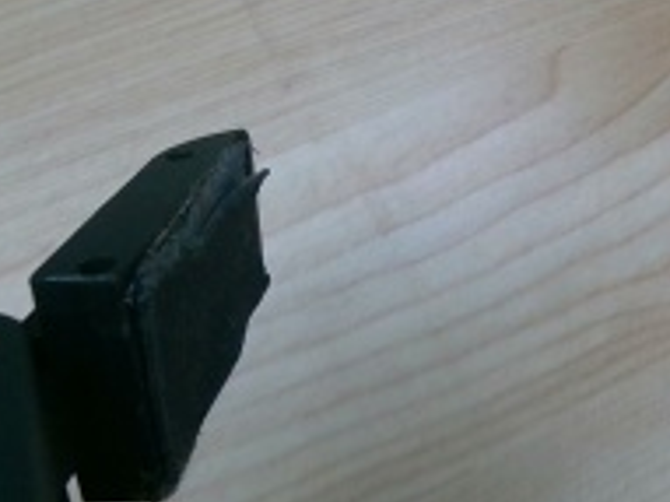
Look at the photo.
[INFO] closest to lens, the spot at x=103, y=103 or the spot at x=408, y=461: The spot at x=408, y=461.
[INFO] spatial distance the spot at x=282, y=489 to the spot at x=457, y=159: 85 millimetres.
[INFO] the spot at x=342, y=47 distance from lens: 202 millimetres.
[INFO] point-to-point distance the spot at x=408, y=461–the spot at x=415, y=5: 121 millimetres.
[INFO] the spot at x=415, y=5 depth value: 207 millimetres.
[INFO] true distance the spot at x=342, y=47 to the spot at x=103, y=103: 61 millimetres.
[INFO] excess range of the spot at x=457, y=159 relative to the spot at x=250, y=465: 25 millimetres.
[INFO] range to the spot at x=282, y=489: 159 millimetres.
